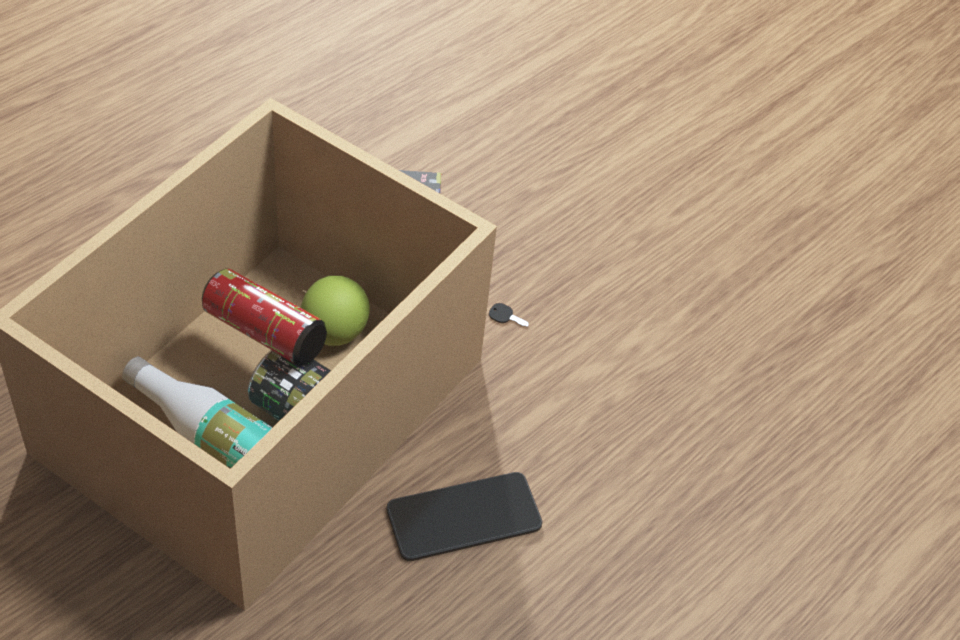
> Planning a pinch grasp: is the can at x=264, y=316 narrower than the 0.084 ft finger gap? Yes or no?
no
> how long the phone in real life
0.5 ft
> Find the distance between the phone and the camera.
4.9 ft
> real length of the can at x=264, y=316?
0.5 ft
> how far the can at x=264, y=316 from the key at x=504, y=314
1.0 ft
